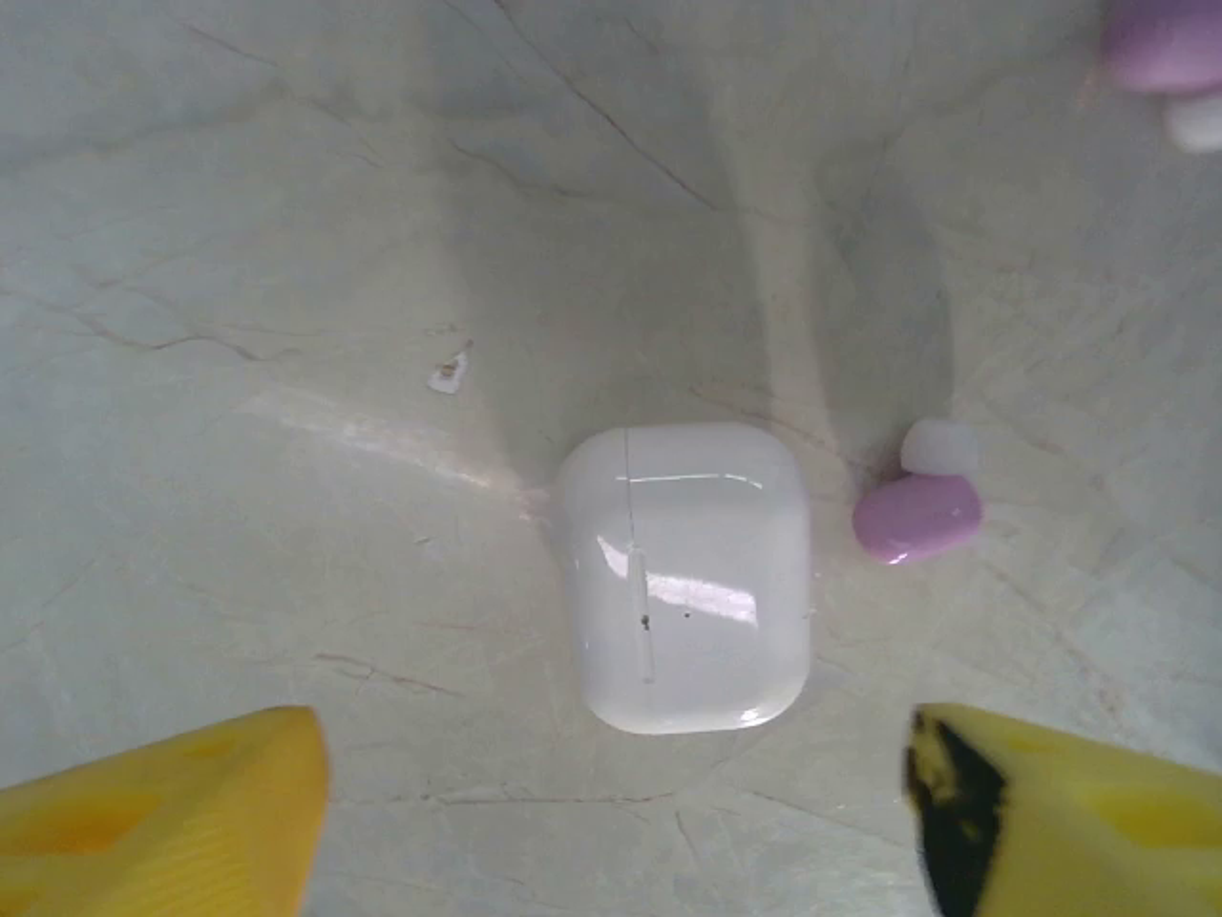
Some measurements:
Can you estimate how wide the shut white charging case actually is, in centimetres? Format: JSON
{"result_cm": 4.3}

Let me know the depth of the shut white charging case. Answer in centimetres. Format: JSON
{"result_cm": 12.9}

The shut white charging case at x=688, y=574 to the pink earbud at x=917, y=507, how far, in centimetres? Format: JSON
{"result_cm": 4.1}

how far away is the pink earbud from the camera in this shot
Answer in centimetres. Format: JSON
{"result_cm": 12.8}

